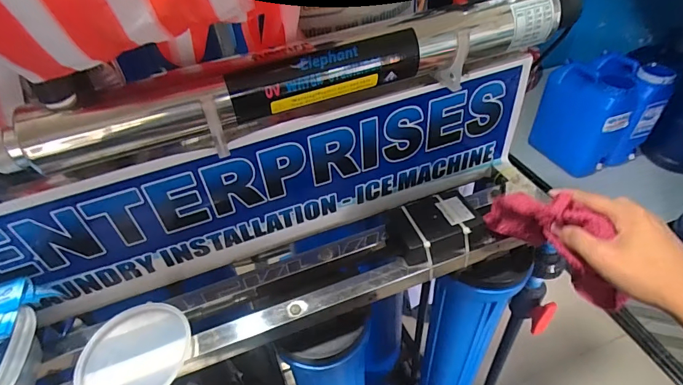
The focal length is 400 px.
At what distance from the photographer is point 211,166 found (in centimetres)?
40.9

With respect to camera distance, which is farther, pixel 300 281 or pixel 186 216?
pixel 300 281

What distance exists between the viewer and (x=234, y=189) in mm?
436

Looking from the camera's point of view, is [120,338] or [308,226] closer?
[120,338]

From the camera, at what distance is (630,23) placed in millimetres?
2061

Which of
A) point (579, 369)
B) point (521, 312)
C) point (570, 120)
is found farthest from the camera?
point (570, 120)

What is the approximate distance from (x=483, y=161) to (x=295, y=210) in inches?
10.71

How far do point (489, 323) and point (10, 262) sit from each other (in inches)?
23.61

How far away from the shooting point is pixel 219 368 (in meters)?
0.62

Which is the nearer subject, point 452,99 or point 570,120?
point 452,99

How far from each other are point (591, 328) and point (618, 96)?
0.84m

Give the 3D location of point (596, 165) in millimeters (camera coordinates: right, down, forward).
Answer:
(1075, -114, 1740)

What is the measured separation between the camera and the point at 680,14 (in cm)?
159.8

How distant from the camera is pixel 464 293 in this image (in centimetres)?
55.0

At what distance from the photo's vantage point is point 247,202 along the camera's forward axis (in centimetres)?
45.3

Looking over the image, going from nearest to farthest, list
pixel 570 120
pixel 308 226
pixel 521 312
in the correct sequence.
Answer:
pixel 308 226 → pixel 521 312 → pixel 570 120

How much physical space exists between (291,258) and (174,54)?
0.29 metres

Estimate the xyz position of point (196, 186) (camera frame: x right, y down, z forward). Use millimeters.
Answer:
(-154, -7, 414)

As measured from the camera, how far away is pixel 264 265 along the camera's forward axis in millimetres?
540

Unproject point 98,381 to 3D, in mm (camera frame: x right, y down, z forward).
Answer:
(-240, 185, 384)

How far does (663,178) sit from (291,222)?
1999 mm

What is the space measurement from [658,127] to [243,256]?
6.471ft

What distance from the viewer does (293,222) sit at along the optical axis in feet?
1.65
